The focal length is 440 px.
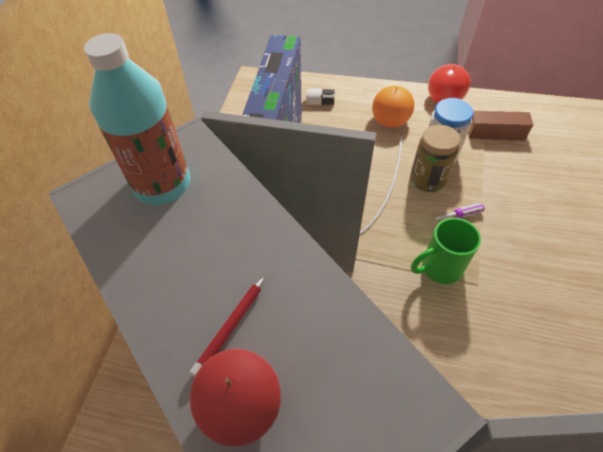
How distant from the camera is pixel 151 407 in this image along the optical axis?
0.619 meters

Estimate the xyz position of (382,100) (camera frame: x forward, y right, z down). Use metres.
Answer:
(0.882, 0.159, -0.247)

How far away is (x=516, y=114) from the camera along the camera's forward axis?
88.8cm

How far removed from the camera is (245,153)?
1.820 ft

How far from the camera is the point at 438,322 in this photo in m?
0.690

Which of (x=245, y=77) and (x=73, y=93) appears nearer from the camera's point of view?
(x=73, y=93)

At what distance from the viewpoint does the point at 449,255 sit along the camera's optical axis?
2.164 ft

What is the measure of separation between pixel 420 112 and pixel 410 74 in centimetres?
125.7

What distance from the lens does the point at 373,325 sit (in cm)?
37.0

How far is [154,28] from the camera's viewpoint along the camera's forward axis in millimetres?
963

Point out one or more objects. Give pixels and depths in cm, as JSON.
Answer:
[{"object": "block", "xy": [500, 125], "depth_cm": 87.7}, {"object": "bottle", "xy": [136, 122], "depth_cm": 36.0}, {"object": "pen", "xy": [228, 326], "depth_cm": 36.1}, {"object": "battery", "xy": [320, 97], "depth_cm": 95.5}]

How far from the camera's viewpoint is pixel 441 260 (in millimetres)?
679

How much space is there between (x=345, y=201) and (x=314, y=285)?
0.723ft

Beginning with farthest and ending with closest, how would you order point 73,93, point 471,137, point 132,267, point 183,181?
point 471,137
point 73,93
point 183,181
point 132,267

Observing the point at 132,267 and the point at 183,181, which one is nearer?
the point at 132,267

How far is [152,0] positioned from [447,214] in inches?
29.81

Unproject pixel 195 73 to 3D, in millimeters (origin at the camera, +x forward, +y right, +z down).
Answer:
(2151, -524, -751)

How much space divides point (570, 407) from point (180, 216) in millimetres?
574
